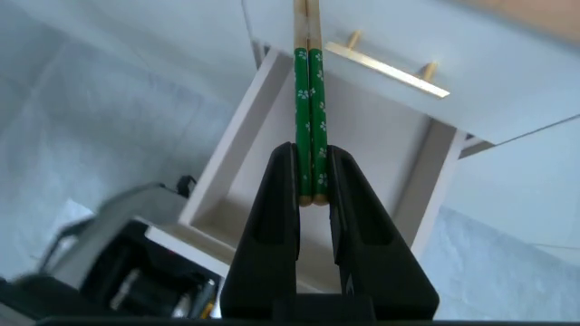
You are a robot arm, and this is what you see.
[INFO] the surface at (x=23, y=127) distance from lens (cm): 104.7
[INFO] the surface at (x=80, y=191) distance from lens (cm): 101.0
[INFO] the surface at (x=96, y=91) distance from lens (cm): 104.8
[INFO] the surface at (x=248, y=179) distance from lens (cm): 60.4
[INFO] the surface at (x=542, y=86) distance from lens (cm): 31.1
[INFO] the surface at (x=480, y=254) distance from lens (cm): 93.4
